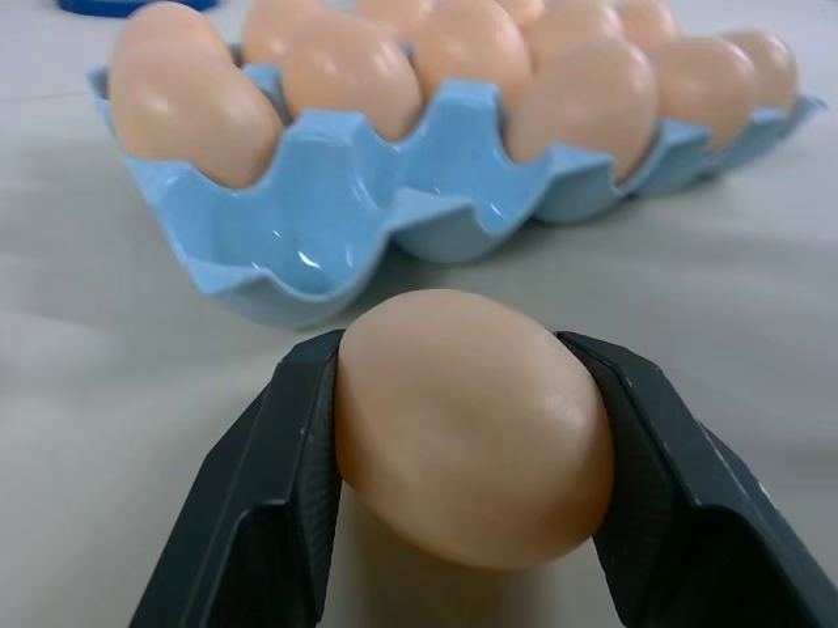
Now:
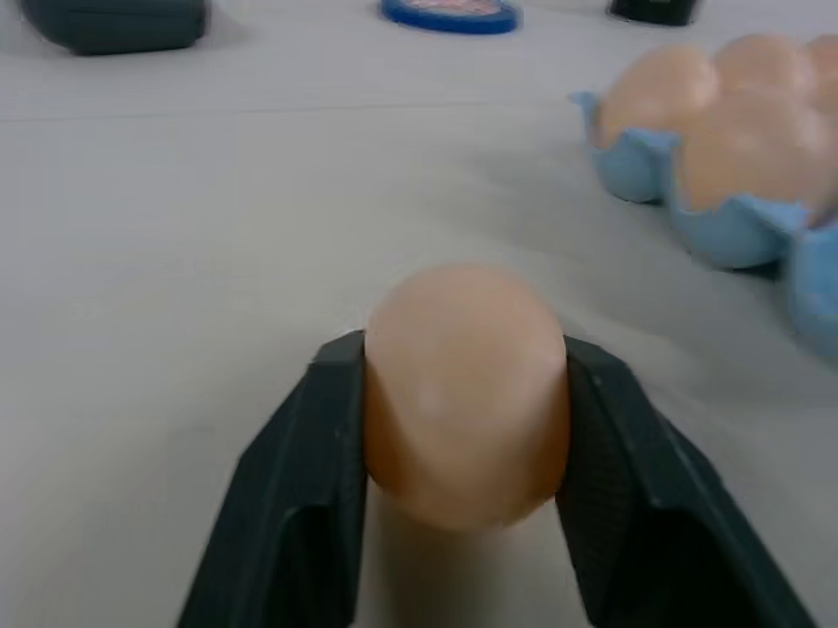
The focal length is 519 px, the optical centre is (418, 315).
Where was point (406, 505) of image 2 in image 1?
moved
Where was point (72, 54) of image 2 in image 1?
out of view
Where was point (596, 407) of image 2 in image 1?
on the gripper
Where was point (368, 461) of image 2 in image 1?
on the gripper
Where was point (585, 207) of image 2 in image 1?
hidden
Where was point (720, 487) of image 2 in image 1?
on the gripper
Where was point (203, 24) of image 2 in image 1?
out of view
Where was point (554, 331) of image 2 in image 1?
moved
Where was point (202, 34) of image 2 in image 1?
out of view
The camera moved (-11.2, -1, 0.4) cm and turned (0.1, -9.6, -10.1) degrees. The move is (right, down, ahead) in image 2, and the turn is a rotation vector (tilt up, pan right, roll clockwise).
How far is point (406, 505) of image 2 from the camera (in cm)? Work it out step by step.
Match in image 1: it moved, so can't triangulate
Depth ≈ 8.2 cm
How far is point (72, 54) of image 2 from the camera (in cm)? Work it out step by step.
Match in image 1: out of view, so can't triangulate
Depth ≈ 30.9 cm
